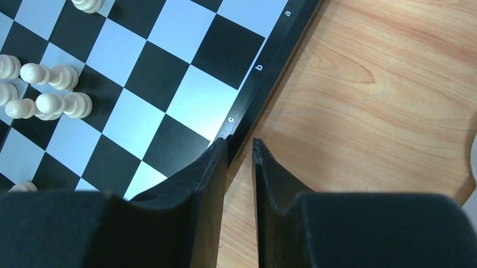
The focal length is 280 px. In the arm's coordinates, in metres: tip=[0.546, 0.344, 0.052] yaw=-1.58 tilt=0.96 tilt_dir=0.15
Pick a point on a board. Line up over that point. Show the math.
Board: pixel (180, 52)
Spot straight below the gripper: (240, 145)
Offset right in the picture ≈ -0.035 m
Offset up in the picture ≈ 0.053 m
Picture right, in the arm's axes = (cos(yaw), sin(yaw)) = (cos(-1.58), sin(-1.58)) = (-0.009, -1.000)
Picture up, in the arm's axes = (-sin(yaw), cos(yaw)) = (1.000, -0.009)
Move = offset right × picture right + offset up × picture up = -0.035 × (-0.009, -1.000) + 0.053 × (1.000, -0.009) = (0.053, 0.035) m
New position = tip + move = (0.546, 0.344) + (0.053, 0.035) = (0.599, 0.379) m
Distance to move = √(0.053² + 0.035²) = 0.064 m
Lined up already (within 0.02 m)? 0.064 ≥ 0.02, so no
